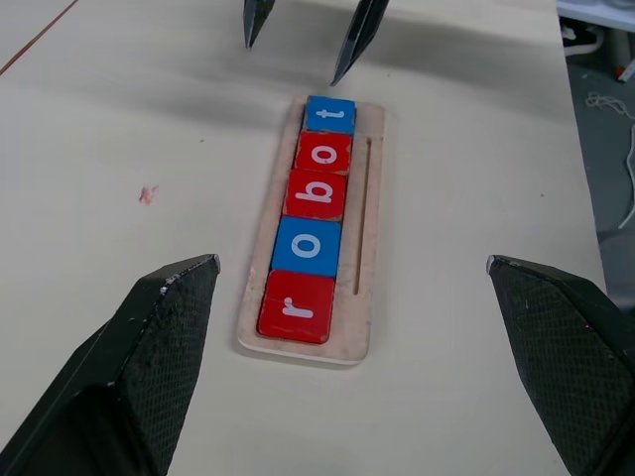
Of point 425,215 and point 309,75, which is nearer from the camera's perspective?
point 425,215

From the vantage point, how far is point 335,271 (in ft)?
0.605

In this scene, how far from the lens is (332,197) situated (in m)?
0.205

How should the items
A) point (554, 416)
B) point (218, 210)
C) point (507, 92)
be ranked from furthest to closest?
1. point (507, 92)
2. point (218, 210)
3. point (554, 416)

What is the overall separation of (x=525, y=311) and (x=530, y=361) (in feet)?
0.035

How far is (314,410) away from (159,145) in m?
0.163

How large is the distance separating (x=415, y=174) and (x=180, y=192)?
132mm

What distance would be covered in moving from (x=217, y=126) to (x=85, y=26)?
0.420ft

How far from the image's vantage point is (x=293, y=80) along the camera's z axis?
260 millimetres

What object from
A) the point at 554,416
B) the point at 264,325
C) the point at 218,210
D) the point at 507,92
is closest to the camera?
the point at 554,416

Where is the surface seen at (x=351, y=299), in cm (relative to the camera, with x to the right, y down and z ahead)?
(1.5, 2.8, 18.2)

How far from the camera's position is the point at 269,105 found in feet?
0.809

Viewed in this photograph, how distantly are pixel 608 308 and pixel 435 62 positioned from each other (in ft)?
0.857

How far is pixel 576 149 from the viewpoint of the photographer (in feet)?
0.830

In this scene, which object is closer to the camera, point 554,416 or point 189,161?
point 554,416

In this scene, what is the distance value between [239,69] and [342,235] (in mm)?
143

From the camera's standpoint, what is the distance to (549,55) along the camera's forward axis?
1.009 feet

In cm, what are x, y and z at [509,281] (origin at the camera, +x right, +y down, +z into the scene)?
(4.5, 1.0, 9.2)

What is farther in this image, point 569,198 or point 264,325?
point 569,198

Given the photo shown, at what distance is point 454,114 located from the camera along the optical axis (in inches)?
10.21

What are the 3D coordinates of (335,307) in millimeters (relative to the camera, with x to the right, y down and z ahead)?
(8, 31, 179)

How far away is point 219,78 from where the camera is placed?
25.4 centimetres

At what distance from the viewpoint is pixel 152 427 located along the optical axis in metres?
0.065
